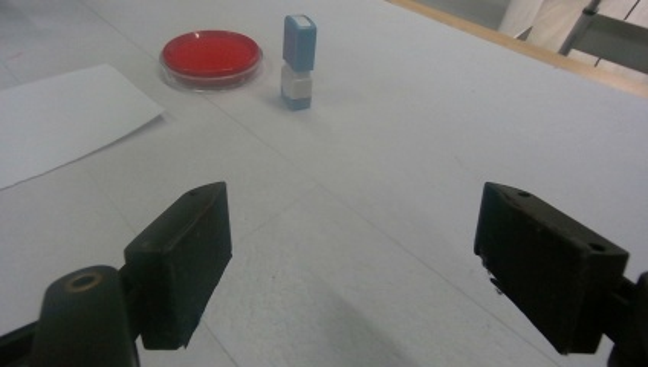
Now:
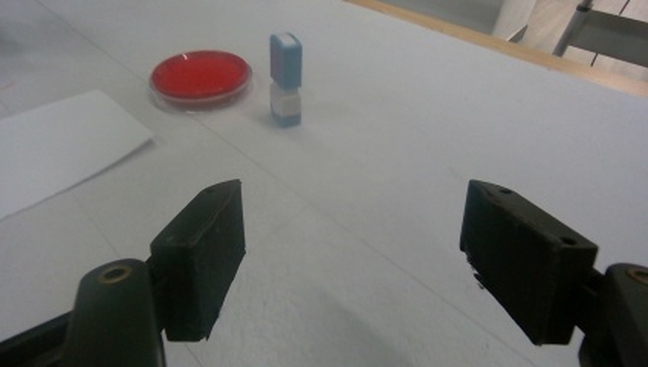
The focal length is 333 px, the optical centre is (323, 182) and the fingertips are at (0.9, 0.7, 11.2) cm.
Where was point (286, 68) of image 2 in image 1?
[299, 49]
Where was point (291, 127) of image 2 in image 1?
[300, 110]
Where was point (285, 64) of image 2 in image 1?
[299, 46]
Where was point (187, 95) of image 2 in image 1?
[197, 73]
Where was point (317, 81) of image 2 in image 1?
[328, 66]
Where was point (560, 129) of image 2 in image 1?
[564, 125]
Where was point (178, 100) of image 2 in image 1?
[188, 77]
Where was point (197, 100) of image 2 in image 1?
[207, 78]
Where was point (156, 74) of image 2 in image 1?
[167, 50]
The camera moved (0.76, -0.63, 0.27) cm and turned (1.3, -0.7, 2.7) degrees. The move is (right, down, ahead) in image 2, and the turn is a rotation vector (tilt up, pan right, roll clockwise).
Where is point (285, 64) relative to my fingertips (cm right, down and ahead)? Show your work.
In image 1: (299, 46)
Lens distortion: small
Corrected for the turn = (299, 46) rotated by (-1.3, 0.7, -2.7) degrees = (297, 56)
Disparity in x = 297 − 285 = 12 px
Pixels from centre = 297 − 323 = -26 px
Depth = (focal length × move right − pixels from centre × move ahead) / disparity = (333 × 0.76 − (-26) × 0.27) / 12 = (253.08 − (-7.02)) / 12 = 260.1 / 12 = 21.7 cm
Right of the camera = (x − centre x) × depth / focal length = (285 − 323) × 21.7 / 333 = -2.5 cm
Down from the camera = (y − centre y) × depth / focal length = (64 − 182) × 21.7 / 333 = -7.7 cm
From the fingertips = (right, down, depth) − fingertips = (-2.5, -7.7, 21.7) − (0.9, 0.7, 11.2) = (-3.4, -8.4, 10.5) cm
Between the fingers? no
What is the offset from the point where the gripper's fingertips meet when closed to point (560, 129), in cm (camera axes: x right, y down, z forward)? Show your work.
In image 1: (564, 125)
Lens distortion: small
Corrected for the turn = (564, 125) rotated by (-1.3, 0.7, -2.7) degrees = (566, 121)
Disparity in y = 121 − 129 = -8 px, too small to triangulate
Estimated depth ≈ 26.1 cm
Right of the camera ≈ 18.8 cm
Down from the camera ≈ -4.3 cm
From the fingertips = (right, down, depth) − fingertips = (18.8, -4.3, 26.1) − (0.9, 0.7, 11.2) = (17.9, -5.0, 14.9) cm
Between the fingers? no
